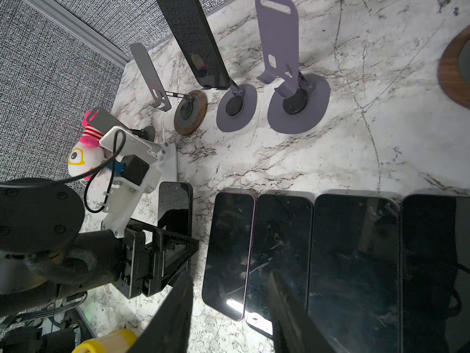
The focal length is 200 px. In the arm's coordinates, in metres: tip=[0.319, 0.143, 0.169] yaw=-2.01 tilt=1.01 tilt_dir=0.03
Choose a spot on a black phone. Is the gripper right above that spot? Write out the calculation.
Black phone: pixel (353, 306)
Where the gripper would land: (308, 266)
Error right in the picture ≈ 0.033 m
Error up in the picture ≈ -0.031 m
Picture right, in the arm's axes = (cos(yaw), sin(yaw)) = (cos(-2.01), sin(-2.01)) = (-0.425, -0.905)
Picture up, in the arm's axes = (-sin(yaw), cos(yaw)) = (0.905, -0.425)
Move = error right * picture right + error up * picture up = 0.033 * (-0.425, -0.905) + (-0.031) * (0.905, -0.425) = (-0.042, -0.017) m
Goal = tip + move = (0.319, 0.143) + (-0.042, -0.017) = (0.277, 0.126) m
Distance to move = sqrt((-0.042)^2 + (-0.017)^2) = 0.045 m
Lined up (within 0.02 m)? 0.045 >= 0.02, so no
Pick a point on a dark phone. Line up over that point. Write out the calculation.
Dark phone: pixel (223, 287)
Where the gripper would land: (308, 266)
Error right in the picture ≈ -0.112 m
Error up in the picture ≈ -0.026 m
Picture right, in the arm's axes = (cos(yaw), sin(yaw)) = (cos(-2.01), sin(-2.01)) = (-0.425, -0.905)
Picture up, in the arm's axes = (-sin(yaw), cos(yaw)) = (0.905, -0.425)
Move = error right * picture right + error up * picture up = -0.112 * (-0.425, -0.905) + (-0.026) * (0.905, -0.425) = (0.024, 0.112) m
Goal = tip + move = (0.319, 0.143) + (0.024, 0.112) = (0.343, 0.255) m
Distance to move = sqrt(0.024^2 + 0.112^2) = 0.115 m
Lined up already (within 0.02 m)? 0.115 >= 0.02, so no
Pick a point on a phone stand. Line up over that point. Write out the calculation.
Phone stand: pixel (300, 102)
Where the gripper would land: (308, 266)
Error right in the picture ≈ 0.018 m (measured parallel to the ground, though from here the point appears left of the landing spot)
Error up in the picture ≈ 0.187 m
Picture right, in the arm's axes = (cos(yaw), sin(yaw)) = (cos(-2.01), sin(-2.01)) = (-0.425, -0.905)
Picture up, in the arm's axes = (-sin(yaw), cos(yaw)) = (0.905, -0.425)
Move = error right * picture right + error up * picture up = 0.018 * (-0.425, -0.905) + 0.187 * (0.905, -0.425) = (0.162, -0.096) m
Goal = tip + move = (0.319, 0.143) + (0.162, -0.096) = (0.481, 0.047) m
Distance to move = sqrt(0.162^2 + (-0.096)^2) = 0.188 m
Lined up already (within 0.02 m)? 0.188 >= 0.02, so no
